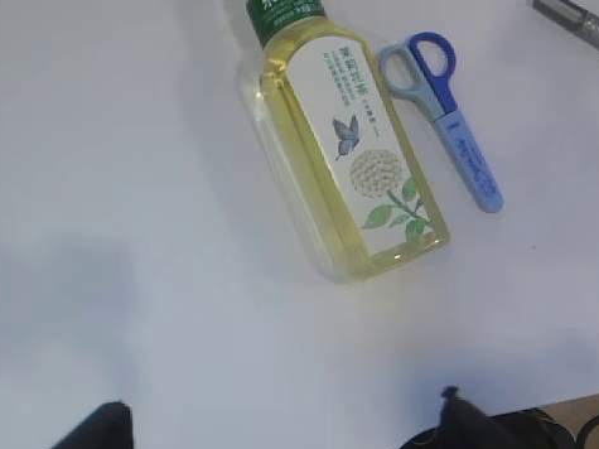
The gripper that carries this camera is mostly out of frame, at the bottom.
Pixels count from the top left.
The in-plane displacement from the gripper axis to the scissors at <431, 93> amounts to 9.5 centimeters right and 4.2 centimeters up.
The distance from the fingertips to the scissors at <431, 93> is 32.7 centimeters.
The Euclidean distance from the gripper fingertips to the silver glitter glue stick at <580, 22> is 39.9 centimeters.
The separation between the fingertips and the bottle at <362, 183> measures 22.6 centimeters.
